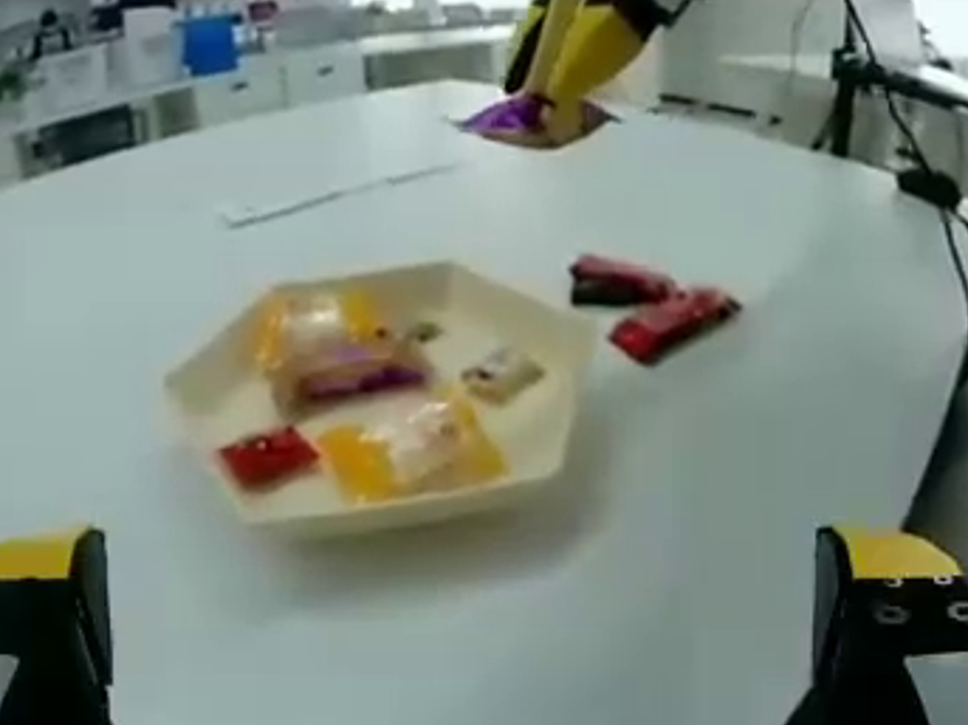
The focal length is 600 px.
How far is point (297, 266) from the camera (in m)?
0.474
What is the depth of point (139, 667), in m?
0.163
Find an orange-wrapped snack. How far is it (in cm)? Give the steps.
Location: (427, 449)
Edges: (336, 476), (482, 433)
Apparent span = sqrt((482 - 336)**2 + (476 - 433)**2) = 152 px
Real span ~ 6.7 cm
Distance = focal length * real span / apparent span = 600 * 6.7 / 152 = 26.4 cm
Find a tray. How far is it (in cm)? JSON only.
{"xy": [221, 401], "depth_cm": 29.7}
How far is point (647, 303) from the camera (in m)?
0.387
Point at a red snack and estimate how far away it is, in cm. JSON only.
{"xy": [647, 337], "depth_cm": 33.8}
